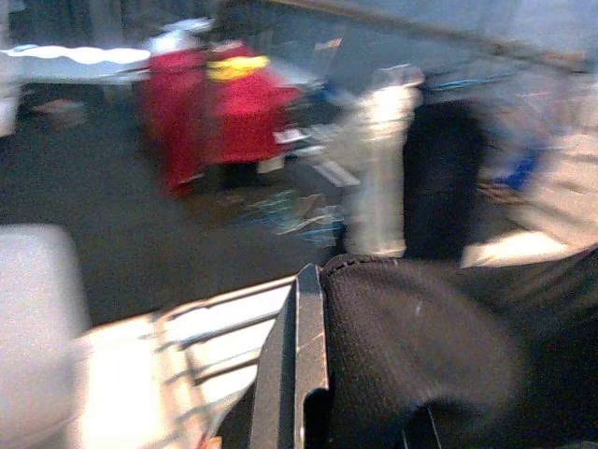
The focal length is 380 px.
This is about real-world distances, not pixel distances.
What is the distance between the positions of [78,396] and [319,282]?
2.182ft

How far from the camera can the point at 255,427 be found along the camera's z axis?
66 mm

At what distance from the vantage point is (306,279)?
92 mm

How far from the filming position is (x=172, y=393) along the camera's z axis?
0.983m

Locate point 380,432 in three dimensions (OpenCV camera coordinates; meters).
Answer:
(0.013, 0.034, 0.062)

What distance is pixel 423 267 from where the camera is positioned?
0.100m

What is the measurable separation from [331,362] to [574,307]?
77 millimetres

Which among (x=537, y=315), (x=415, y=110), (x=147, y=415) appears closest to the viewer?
(x=537, y=315)

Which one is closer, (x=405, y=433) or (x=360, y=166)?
(x=405, y=433)

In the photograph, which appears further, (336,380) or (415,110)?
(415,110)

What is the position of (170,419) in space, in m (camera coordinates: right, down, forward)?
(-0.321, 0.477, 0.925)

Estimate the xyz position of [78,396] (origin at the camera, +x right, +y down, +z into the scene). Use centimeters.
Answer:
(-35.0, 26.9, 59.3)

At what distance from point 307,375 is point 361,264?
3.5 centimetres

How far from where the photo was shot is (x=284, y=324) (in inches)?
3.29

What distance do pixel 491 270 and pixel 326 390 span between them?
0.232 ft

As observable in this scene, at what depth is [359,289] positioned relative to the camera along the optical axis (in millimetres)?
87

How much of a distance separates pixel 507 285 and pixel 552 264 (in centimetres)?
2.0

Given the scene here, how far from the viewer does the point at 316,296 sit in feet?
0.283

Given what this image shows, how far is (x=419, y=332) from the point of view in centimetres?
7.9

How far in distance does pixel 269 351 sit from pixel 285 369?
0.033 ft

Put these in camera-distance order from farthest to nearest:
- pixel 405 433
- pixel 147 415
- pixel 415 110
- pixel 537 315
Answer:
1. pixel 147 415
2. pixel 415 110
3. pixel 537 315
4. pixel 405 433

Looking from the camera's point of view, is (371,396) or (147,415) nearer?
(371,396)

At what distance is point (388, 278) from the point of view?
0.298ft
